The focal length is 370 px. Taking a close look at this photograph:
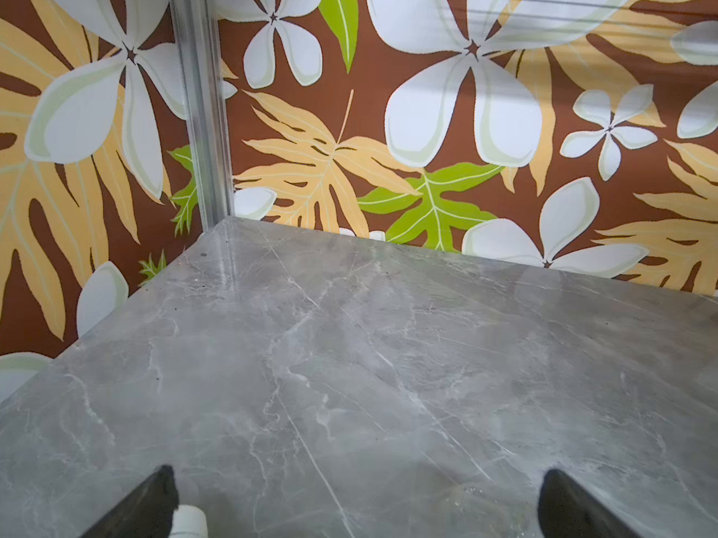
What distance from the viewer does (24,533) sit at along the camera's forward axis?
18.9cm

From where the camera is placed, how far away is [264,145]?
0.51 metres

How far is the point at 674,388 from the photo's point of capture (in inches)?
12.50

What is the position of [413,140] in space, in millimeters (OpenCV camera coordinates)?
(68, -151, 473)

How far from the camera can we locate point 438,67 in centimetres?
43.2

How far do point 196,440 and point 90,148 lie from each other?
0.895 ft

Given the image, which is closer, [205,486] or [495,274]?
[205,486]

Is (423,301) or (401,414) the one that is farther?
(423,301)

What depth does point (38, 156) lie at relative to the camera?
295 mm

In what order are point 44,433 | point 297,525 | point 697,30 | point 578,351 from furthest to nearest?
1. point 697,30
2. point 578,351
3. point 44,433
4. point 297,525

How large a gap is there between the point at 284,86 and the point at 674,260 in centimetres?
53.8

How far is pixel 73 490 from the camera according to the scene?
209 mm

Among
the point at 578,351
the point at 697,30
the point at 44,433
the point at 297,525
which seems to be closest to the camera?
the point at 297,525

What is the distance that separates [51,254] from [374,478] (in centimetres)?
32.1

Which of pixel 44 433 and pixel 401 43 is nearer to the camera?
pixel 44 433

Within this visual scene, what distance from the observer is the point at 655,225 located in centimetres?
46.3

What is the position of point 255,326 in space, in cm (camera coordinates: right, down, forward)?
(-9.6, 5.0, 34.0)

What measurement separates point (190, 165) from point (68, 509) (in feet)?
1.31

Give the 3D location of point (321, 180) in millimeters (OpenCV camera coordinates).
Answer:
(-52, -114, 520)

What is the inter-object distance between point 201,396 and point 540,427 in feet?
0.83

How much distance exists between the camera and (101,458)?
0.740 feet

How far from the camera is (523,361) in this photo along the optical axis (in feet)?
1.08

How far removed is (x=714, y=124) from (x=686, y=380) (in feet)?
0.88
